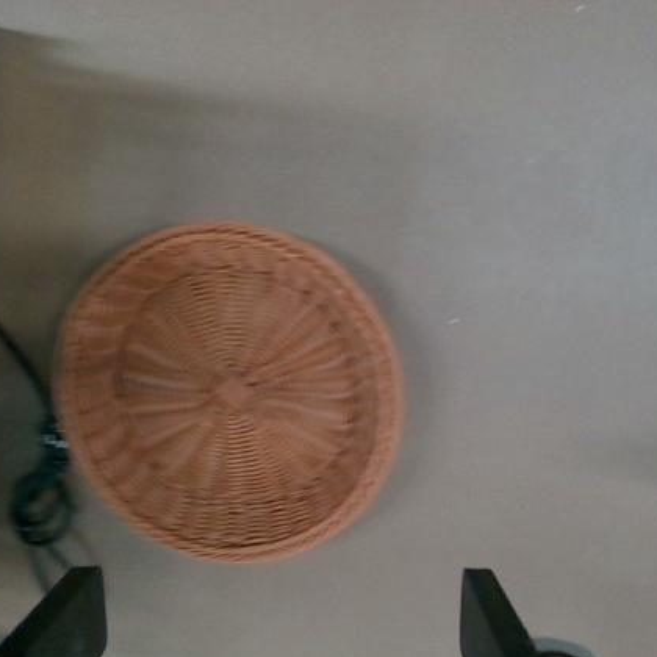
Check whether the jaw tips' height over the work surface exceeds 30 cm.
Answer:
yes
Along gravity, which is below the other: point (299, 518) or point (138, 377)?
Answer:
The one that's lower is point (138, 377).
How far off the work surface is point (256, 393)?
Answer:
Point (256, 393) is 2 cm above the work surface.
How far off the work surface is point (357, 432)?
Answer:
Point (357, 432) is 3 cm above the work surface.
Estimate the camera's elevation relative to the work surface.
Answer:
The lens's height over the work surface is 53 cm.
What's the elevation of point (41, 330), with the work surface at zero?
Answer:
Relative to the work surface, the height of point (41, 330) is 0 cm.
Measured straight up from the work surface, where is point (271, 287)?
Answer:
Relative to the work surface, the height of point (271, 287) is 2 cm.
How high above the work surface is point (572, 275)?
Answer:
Measured up from the work surface, point (572, 275) is at 0 cm.
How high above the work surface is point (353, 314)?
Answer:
Relative to the work surface, the height of point (353, 314) is 6 cm.
